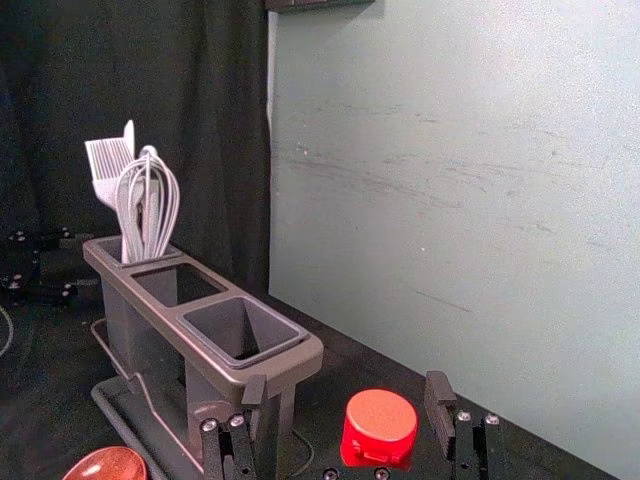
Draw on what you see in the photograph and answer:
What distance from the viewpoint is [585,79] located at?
1.776 ft

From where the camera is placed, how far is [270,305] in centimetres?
60.5

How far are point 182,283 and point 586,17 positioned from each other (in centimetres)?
61.5

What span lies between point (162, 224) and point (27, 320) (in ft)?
0.982

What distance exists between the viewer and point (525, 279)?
2.121ft

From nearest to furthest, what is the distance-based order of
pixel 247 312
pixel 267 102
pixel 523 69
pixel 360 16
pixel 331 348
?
1. pixel 247 312
2. pixel 331 348
3. pixel 523 69
4. pixel 360 16
5. pixel 267 102

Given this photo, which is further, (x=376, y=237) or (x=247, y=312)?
(x=376, y=237)

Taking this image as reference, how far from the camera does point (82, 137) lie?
75.6 cm

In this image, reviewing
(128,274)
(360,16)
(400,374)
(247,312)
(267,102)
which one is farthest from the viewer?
(267,102)

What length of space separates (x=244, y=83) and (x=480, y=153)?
542mm

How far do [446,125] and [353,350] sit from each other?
0.423 metres

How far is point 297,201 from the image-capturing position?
950mm

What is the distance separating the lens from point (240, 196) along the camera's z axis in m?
0.972

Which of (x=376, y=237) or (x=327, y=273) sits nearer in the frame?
(x=376, y=237)

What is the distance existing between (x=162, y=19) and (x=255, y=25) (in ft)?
0.631

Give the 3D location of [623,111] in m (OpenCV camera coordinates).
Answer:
(0.407, -0.174, 0.522)

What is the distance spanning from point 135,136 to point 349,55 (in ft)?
1.532

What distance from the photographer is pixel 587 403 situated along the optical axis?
623 millimetres

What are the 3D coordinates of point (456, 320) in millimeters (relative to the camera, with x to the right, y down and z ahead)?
(259, 150, 743)

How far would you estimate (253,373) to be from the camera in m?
0.191

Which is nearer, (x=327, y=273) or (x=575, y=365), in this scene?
(x=575, y=365)

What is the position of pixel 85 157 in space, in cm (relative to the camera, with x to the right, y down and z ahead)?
(-46.1, -16.5, 77.0)

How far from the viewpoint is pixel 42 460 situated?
1.019 ft
